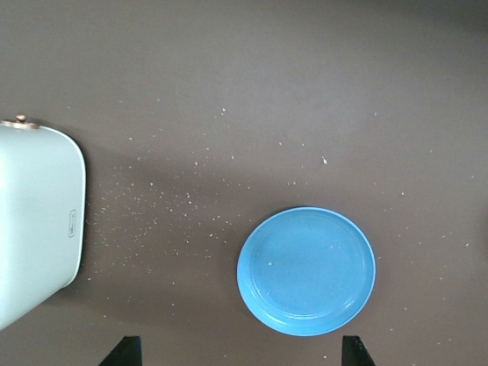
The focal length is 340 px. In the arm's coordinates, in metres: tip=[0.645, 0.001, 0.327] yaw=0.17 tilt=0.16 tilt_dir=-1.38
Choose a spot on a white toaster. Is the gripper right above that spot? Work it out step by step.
White toaster: pixel (32, 164)
Spot straight below the gripper: (256, 199)
Offset right in the picture ≈ -0.236 m
Offset up in the picture ≈ 0.068 m
Picture right, in the arm's axes = (cos(yaw), sin(yaw)) = (cos(0.17), sin(0.17)) = (0.986, 0.169)
Picture up, in the arm's axes = (-sin(yaw), cos(yaw)) = (-0.169, 0.986)
Move = offset right × picture right + offset up × picture up = -0.236 × (0.986, 0.169) + 0.068 × (-0.169, 0.986) = (-0.244, 0.027) m
Target = tip + move = (0.645, 0.001) + (-0.244, 0.027) = (0.401, 0.028) m
Length of the move = √((-0.244)² + 0.027²) = 0.245 m
Lined up (within 0.02 m)? 0.245 ≥ 0.02, so no
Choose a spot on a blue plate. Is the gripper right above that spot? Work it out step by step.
Blue plate: pixel (307, 261)
Spot straight below the gripper: (256, 199)
Offset right in the picture ≈ 0.073 m
Offset up in the picture ≈ -0.091 m
Picture right, in the arm's axes = (cos(yaw), sin(yaw)) = (cos(0.17), sin(0.17)) = (0.986, 0.169)
Picture up, in the arm's axes = (-sin(yaw), cos(yaw)) = (-0.169, 0.986)
Move = offset right × picture right + offset up × picture up = 0.073 × (0.986, 0.169) + (-0.091) × (-0.169, 0.986) = (0.087, -0.077) m
Target = tip + move = (0.645, 0.001) + (0.087, -0.077) = (0.732, -0.076) m
Length of the move = √(0.087² + (-0.077)²) = 0.116 m
Lined up (within 0.02 m)? 0.116 ≥ 0.02, so no
